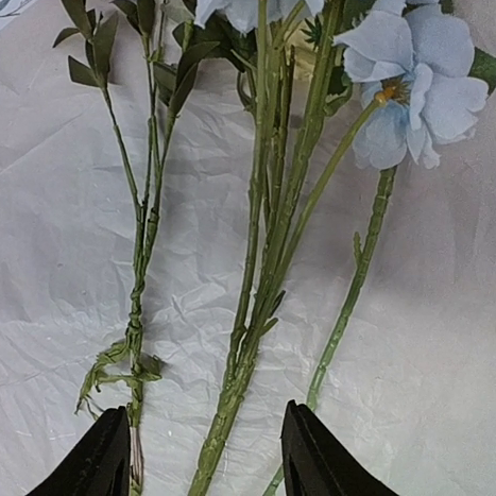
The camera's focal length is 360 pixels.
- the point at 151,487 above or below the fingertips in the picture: below
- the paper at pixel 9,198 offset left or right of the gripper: 5.0 in left
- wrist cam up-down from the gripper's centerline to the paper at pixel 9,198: 0.8 in up
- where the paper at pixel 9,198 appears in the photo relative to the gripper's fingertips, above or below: above
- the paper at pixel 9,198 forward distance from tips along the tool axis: 5.7 in
